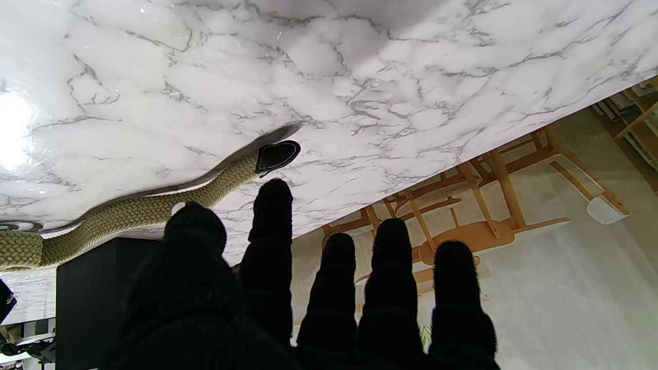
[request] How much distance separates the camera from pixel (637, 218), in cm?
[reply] 46.3 centimetres
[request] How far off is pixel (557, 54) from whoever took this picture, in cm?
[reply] 23.0 centimetres
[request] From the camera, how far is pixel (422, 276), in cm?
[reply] 58.4 centimetres
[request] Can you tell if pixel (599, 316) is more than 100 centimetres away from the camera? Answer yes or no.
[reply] no
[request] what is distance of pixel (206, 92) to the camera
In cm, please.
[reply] 17.4 centimetres
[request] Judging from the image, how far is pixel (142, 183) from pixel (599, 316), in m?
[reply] 0.671 metres
